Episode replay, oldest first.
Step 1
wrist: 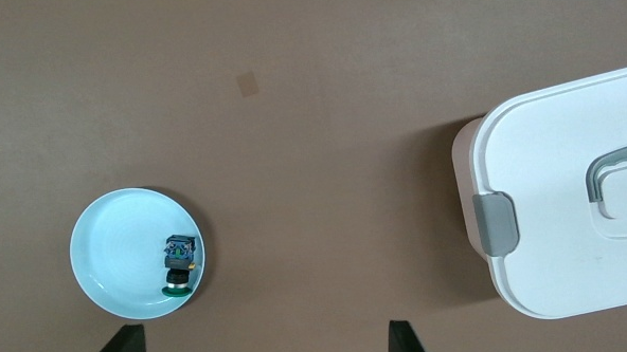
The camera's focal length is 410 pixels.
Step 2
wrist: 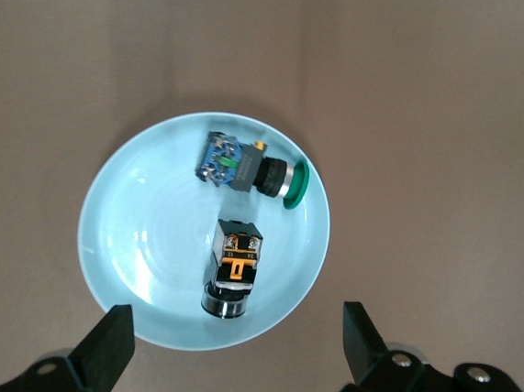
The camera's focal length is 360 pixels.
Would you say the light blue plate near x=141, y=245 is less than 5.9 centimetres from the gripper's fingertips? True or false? false
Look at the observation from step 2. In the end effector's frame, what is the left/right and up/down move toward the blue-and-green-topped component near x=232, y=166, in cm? 1.0 centimetres to the left and 6.2 centimetres up
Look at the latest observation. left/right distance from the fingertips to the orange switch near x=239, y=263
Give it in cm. 0.6 centimetres to the left
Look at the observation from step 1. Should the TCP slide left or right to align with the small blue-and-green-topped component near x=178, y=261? left
